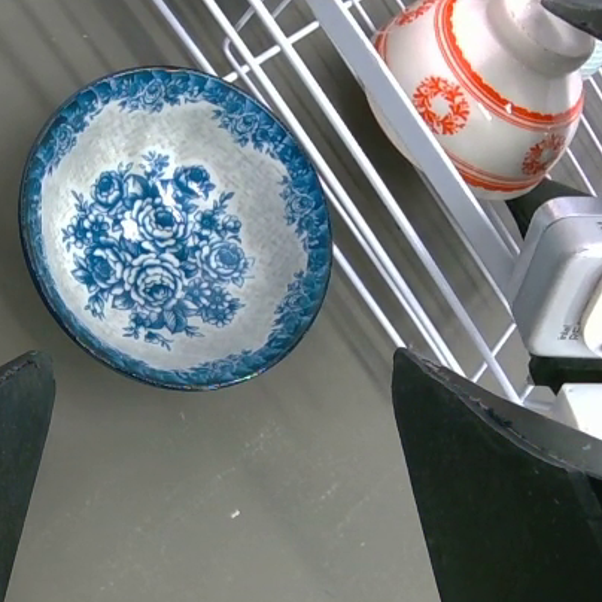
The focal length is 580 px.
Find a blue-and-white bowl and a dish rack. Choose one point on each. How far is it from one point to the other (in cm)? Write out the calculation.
Blue-and-white bowl: pixel (176, 230), depth ≈ 25.5 cm
Dish rack: pixel (286, 12), depth ≈ 31.0 cm
Offset across the image ≈ 13.4 cm
Depth offset = 31.0 - 25.5 = 5.5 cm
Total distance = √(offset across the image² + depth offset²) = √(13.4² + 5.5²) = 14.5 cm
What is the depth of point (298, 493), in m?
0.27
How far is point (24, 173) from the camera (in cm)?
18.6
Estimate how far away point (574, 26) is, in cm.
23.2
